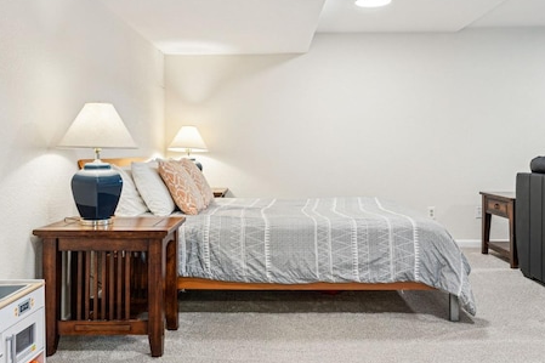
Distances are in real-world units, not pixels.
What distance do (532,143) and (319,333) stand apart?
12.9 feet

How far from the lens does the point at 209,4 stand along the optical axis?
11.6 ft

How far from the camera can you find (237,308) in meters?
3.33

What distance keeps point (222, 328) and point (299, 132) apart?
2957mm

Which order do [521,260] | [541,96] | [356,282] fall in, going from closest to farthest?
[356,282]
[521,260]
[541,96]

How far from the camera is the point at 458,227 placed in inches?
214

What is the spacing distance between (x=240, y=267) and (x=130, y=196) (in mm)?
925

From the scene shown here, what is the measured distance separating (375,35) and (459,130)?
4.73ft

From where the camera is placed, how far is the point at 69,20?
299 centimetres

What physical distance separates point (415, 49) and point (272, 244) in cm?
342

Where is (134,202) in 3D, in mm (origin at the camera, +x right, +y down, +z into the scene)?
(-943, 139, 3285)

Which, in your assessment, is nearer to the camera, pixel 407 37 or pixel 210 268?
pixel 210 268

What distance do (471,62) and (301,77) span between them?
1.94 meters

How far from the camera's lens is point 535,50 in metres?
5.33

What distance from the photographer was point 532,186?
3.93 metres

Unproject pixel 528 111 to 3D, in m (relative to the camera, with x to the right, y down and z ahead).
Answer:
(2.92, -0.80, 5.38)

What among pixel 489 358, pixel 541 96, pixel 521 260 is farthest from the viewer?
pixel 541 96

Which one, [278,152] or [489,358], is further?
[278,152]

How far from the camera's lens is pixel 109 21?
3632mm

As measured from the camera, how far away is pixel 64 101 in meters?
2.95

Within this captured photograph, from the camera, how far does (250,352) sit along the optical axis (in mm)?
2583

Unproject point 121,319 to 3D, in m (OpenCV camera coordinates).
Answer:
(-0.81, 0.74, 2.63)
